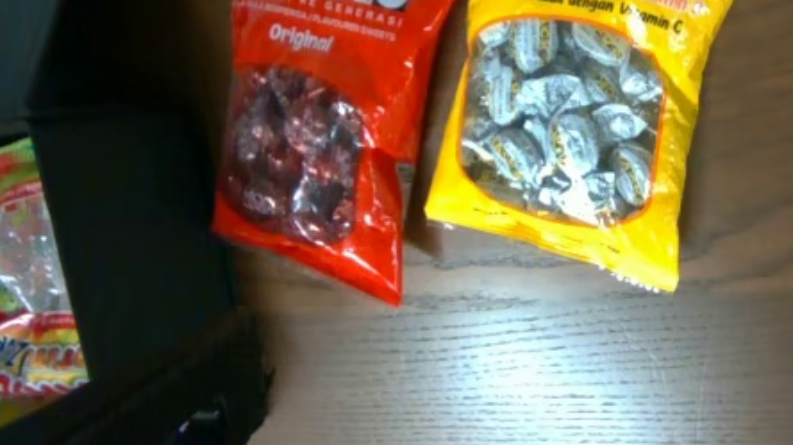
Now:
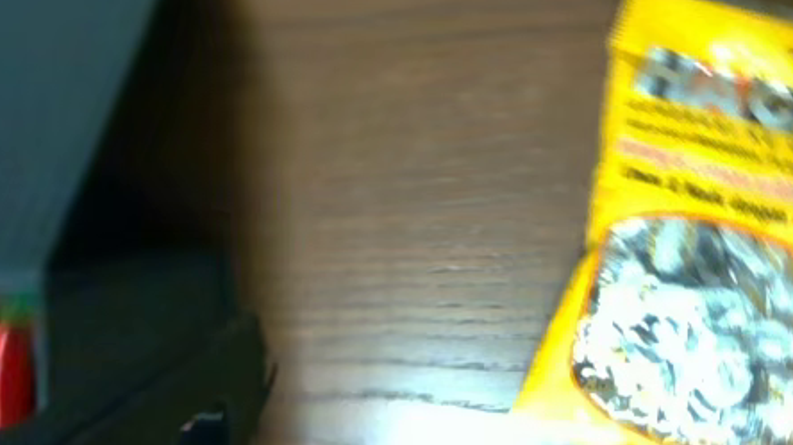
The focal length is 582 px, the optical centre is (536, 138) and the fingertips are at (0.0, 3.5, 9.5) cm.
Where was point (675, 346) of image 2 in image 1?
[537, 131]
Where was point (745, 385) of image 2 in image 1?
[593, 156]
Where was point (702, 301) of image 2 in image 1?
[553, 88]
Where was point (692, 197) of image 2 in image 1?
[538, 0]
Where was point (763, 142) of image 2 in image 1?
out of view
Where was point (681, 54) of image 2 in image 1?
out of view
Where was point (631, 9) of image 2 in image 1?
out of view
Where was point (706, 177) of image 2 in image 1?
out of view
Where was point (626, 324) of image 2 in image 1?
[499, 119]
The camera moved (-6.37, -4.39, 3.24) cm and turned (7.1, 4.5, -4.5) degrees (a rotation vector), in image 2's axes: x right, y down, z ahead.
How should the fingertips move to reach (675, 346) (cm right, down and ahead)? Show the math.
In image 1: (537, 131)
Lens distortion: small
Corrected for the turn = (537, 131) rotated by (-7.1, -4.5, 4.5) degrees = (489, 202)
Shift in x = 489 - 675 = -186 px
Pixels from centre = 489 - 536 = -47 px
Depth = (focal length * move right - pixels from centre * move ahead) / shift = (582 * (-6.37) - (-47) * 3.24) / (-186) = (-3707.34 - (-152.28)) / (-186) = -3555.06 / (-186) = 19.1 cm
Right of the camera = (x - centre x) * depth / focal length = (675 - 536) * 19.1 / 582 = 4.6 cm
Down from the camera = (y - centre y) * depth / focal length = (346 - 138) * 19.1 / 582 = 6.8 cm
Offset = (right, down, depth) - fingertips = (4.6, 6.8, 19.1) - (0.0, 3.5, 9.5) = (4.6, 3.3, 9.6) cm
Between the fingers? no
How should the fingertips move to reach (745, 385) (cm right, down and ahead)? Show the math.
In image 1: (593, 156)
Lens distortion: small
Corrected for the turn = (593, 156) rotated by (-7.1, -4.5, 4.5) degrees = (543, 231)
Shift in x = 543 - 745 = -202 px
Pixels from centre = 543 - 536 = 7 px
Depth = (focal length * move right - pixels from centre * move ahead) / shift = (582 * (-6.37) - 7 * 3.24) / (-202) = (-3707.34 - 22.68) / (-202) = -3730.02 / (-202) = 18.5 cm
Right of the camera = (x - centre x) * depth / focal length = (745 - 536) * 18.5 / 582 = 6.6 cm
Down from the camera = (y - centre y) * depth / focal length = (385 - 138) * 18.5 / 582 = 7.9 cm
Offset = (right, down, depth) - fingertips = (6.6, 7.9, 18.5) - (0.0, 3.5, 9.5) = (6.6, 4.4, 9.0) cm
Between the fingers? no
